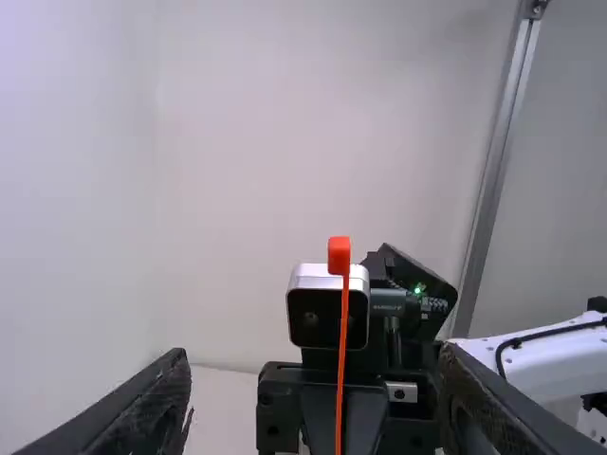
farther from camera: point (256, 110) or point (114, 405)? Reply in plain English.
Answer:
Between point (256, 110) and point (114, 405), the object deeper in the scene is point (256, 110).
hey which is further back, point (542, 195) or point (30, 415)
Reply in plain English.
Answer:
Of point (542, 195) and point (30, 415), the camera is farther from point (542, 195).
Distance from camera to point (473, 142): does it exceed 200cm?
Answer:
No
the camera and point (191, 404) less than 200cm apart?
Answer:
Yes
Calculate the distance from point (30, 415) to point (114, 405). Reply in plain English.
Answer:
The straight-line distance between point (30, 415) and point (114, 405) is 71.1cm.
